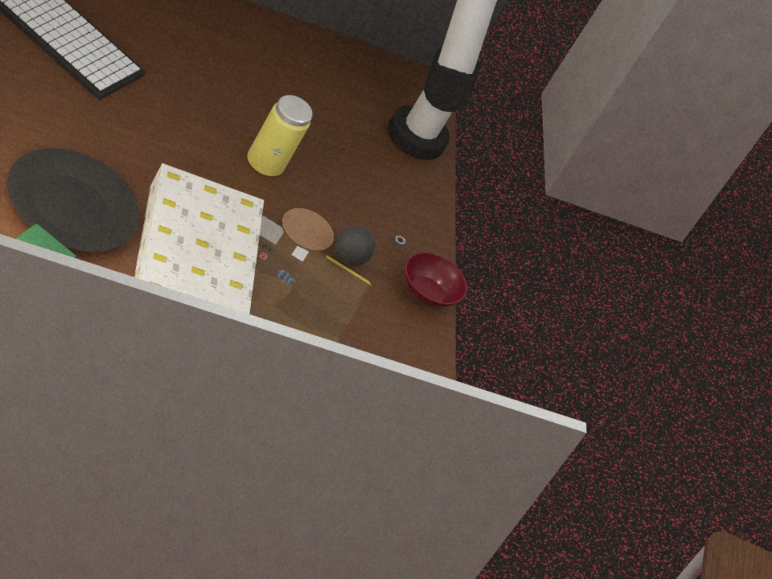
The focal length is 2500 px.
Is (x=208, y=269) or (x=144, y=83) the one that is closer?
(x=208, y=269)

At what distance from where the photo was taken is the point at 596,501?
17.606ft

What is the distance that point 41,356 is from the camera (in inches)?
143.54

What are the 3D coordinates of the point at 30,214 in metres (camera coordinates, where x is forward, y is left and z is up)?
(4.162, 0.591, 0.125)

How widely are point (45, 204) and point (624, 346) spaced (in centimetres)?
192.8

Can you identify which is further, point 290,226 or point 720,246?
point 720,246

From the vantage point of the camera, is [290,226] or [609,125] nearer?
[290,226]

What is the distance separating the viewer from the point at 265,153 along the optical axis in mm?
4454

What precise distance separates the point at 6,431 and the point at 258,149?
90.6cm

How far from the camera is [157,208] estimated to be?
422.7 cm

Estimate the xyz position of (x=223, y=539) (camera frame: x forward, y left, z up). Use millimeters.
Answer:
(3934, 255, -394)

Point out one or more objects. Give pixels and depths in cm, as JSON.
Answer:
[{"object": "plate", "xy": [73, 199], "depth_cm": 423.9}, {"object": "bowl", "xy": [434, 280], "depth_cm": 449.3}]

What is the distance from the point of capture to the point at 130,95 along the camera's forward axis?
4.484m

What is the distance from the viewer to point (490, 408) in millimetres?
3708

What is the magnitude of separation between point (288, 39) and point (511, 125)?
1.426m

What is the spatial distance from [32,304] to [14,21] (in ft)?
3.426

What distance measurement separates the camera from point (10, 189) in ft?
13.677

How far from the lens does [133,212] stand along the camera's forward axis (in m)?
4.259
